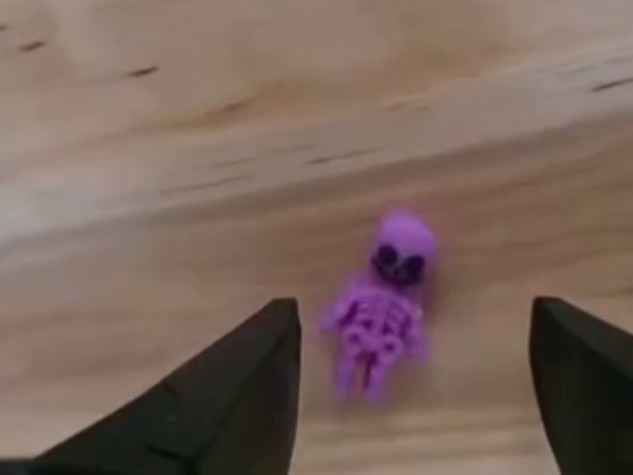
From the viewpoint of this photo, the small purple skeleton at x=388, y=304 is 4.7 inches away.
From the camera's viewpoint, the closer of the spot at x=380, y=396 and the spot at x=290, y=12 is the spot at x=290, y=12.
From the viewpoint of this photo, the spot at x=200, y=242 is 4.8 inches away.
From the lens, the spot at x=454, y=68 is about 4.1 inches away.
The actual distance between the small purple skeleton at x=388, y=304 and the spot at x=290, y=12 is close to 2.1 inches.
